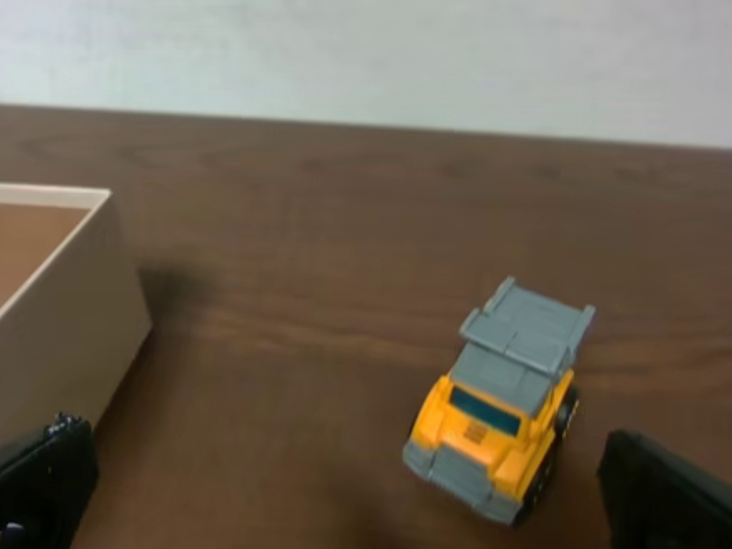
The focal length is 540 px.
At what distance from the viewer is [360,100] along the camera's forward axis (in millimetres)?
580

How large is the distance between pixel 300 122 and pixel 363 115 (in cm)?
7.2

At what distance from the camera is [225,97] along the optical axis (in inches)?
23.53

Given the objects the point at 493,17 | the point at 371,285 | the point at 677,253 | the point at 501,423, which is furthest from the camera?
the point at 493,17

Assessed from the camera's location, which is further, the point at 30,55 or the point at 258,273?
the point at 30,55

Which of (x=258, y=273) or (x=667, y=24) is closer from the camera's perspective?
(x=258, y=273)

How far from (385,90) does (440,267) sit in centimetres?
25.6

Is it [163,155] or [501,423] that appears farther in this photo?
[163,155]

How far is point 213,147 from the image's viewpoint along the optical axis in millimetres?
550

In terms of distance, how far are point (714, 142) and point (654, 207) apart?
158 mm

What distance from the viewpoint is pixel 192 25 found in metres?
0.55

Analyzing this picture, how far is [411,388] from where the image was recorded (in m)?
0.31

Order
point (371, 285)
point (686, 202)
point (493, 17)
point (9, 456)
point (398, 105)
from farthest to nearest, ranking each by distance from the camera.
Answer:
1. point (398, 105)
2. point (493, 17)
3. point (686, 202)
4. point (371, 285)
5. point (9, 456)

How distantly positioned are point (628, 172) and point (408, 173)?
0.691 feet

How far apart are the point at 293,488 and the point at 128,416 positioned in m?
0.10

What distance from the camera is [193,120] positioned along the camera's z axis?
1.978 feet

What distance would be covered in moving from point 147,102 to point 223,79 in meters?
0.10

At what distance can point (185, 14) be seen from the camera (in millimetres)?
546

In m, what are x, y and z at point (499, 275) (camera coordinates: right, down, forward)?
(0.097, 0.001, 0.396)

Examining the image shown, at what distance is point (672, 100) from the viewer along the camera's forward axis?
1.781ft

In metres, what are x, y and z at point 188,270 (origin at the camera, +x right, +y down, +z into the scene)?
(-0.131, -0.003, 0.393)

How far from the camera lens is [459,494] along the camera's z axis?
0.24 m

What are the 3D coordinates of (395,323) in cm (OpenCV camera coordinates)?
(1.9, 3.2, 35.4)
